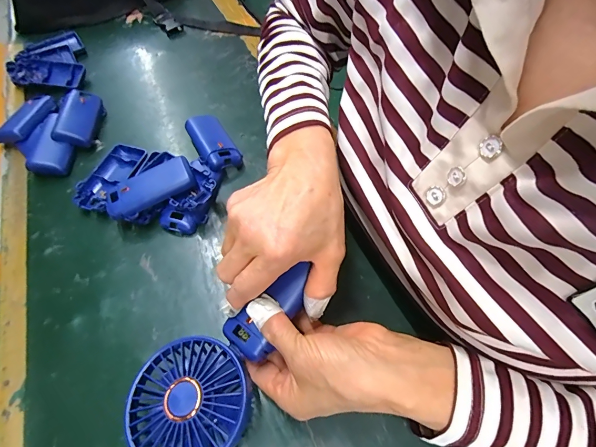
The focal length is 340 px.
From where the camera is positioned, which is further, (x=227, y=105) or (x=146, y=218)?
(x=227, y=105)

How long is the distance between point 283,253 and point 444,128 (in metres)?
0.12

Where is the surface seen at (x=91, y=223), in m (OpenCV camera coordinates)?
(-0.230, 0.000, 0.365)

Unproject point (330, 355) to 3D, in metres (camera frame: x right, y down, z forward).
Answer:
(0.019, 0.081, 0.207)

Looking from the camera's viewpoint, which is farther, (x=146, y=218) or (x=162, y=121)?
(x=162, y=121)

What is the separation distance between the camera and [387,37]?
0.22 metres

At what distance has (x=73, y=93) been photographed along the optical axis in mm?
444

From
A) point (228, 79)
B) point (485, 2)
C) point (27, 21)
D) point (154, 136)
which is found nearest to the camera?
point (485, 2)

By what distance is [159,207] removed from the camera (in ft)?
1.15

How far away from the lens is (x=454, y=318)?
21.0 cm

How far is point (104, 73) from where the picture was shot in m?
0.53

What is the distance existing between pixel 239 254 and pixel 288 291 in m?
0.05

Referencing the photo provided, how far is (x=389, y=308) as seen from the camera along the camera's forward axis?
302 mm

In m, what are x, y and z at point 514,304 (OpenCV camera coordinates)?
(0.118, 0.045, 0.189)

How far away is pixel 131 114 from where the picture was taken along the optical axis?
463 mm

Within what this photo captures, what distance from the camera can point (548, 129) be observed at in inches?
6.33

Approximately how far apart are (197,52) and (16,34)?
0.36m

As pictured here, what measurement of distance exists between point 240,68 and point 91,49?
0.28m

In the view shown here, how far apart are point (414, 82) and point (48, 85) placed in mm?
536

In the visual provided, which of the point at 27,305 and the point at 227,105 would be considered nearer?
the point at 27,305

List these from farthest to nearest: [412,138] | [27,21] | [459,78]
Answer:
1. [27,21]
2. [412,138]
3. [459,78]

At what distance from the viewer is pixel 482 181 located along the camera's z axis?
0.631 feet

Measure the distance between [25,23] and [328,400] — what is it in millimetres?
782
